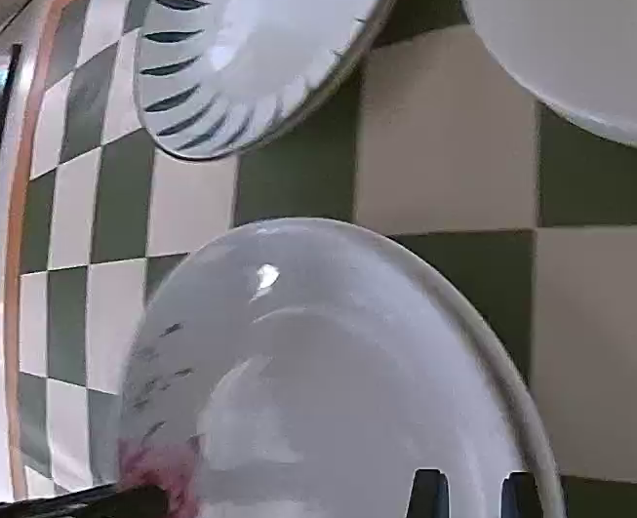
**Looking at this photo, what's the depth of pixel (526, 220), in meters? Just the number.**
0.193

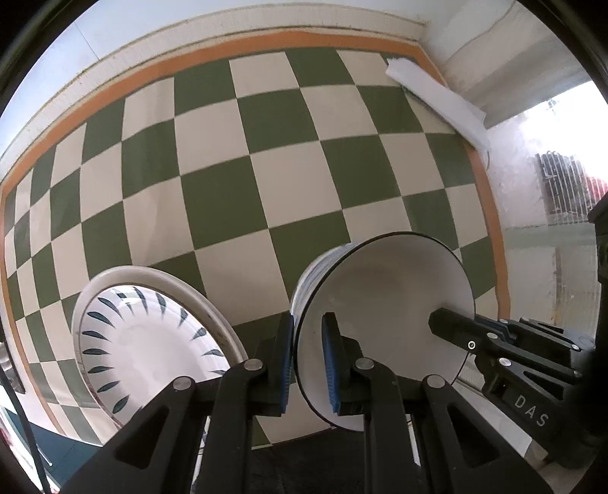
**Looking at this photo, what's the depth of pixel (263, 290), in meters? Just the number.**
0.234

